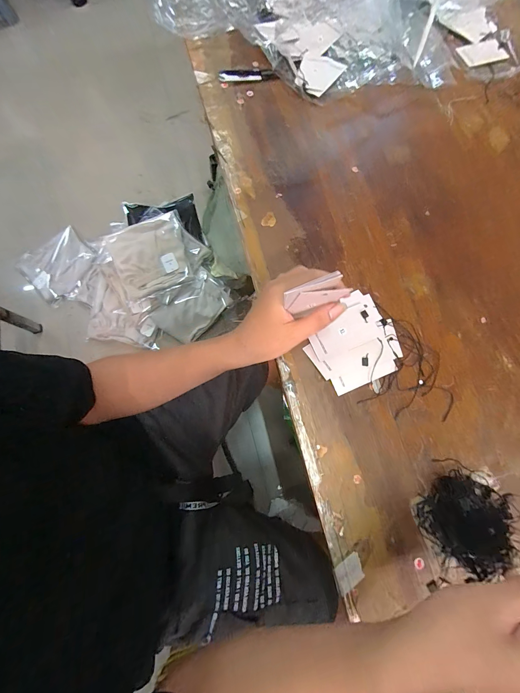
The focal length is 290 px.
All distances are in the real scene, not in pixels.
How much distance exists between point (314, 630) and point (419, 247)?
1.491 ft

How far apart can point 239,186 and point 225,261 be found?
1.381 feet

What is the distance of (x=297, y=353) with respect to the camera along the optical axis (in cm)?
36.7

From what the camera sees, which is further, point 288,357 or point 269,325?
point 288,357

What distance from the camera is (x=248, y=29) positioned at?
46.8cm

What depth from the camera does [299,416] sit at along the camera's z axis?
348 mm

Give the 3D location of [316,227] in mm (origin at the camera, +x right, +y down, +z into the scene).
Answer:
(81, -170, 414)

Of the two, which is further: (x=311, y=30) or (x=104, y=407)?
(x=311, y=30)

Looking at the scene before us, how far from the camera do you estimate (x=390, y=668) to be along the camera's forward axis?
0.706ft

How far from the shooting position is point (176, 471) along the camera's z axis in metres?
0.461

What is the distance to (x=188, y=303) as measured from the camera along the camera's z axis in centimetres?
109.1

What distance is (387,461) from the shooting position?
338mm

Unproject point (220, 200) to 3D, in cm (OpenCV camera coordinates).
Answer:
(-12.5, -45.5, 89.9)

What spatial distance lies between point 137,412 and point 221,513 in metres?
0.221

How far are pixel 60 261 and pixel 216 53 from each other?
3.446 ft

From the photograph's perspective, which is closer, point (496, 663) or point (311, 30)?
point (496, 663)

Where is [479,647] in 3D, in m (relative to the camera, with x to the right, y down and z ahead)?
(0.142, 0.194, 0.193)

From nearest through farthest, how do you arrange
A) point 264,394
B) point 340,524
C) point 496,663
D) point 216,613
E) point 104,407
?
1. point 496,663
2. point 340,524
3. point 104,407
4. point 216,613
5. point 264,394

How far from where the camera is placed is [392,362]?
356mm

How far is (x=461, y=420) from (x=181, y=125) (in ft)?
5.461

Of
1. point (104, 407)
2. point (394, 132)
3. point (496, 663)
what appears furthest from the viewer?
point (394, 132)

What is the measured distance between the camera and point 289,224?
416 mm

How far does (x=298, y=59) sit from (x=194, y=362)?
0.537 m
